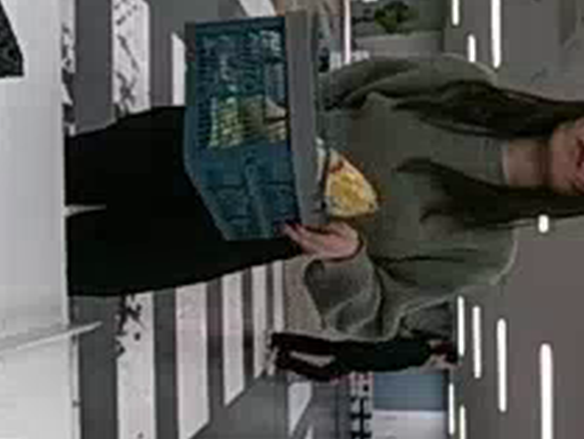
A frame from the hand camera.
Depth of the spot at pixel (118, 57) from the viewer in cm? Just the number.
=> 262
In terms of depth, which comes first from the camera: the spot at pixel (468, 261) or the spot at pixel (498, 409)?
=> spot at pixel (468, 261)
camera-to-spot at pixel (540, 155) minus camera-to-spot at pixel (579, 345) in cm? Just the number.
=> -407
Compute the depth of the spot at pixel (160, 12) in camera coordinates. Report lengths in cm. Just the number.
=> 315
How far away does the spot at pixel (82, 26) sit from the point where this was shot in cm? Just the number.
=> 231
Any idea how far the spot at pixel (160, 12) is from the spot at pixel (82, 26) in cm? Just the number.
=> 91
